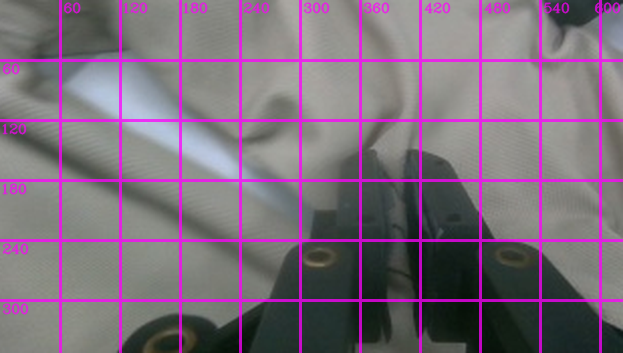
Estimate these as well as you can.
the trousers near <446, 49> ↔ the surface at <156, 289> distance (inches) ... 4.5
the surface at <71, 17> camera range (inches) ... 4.9
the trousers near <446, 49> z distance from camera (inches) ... 5.7
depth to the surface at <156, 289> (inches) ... 3.7
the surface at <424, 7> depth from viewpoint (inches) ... 6.1
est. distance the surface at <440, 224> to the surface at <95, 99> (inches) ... 3.6
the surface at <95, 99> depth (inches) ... 4.5
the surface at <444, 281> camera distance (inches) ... 2.9
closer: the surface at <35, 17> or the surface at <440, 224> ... surface at <440, 224>
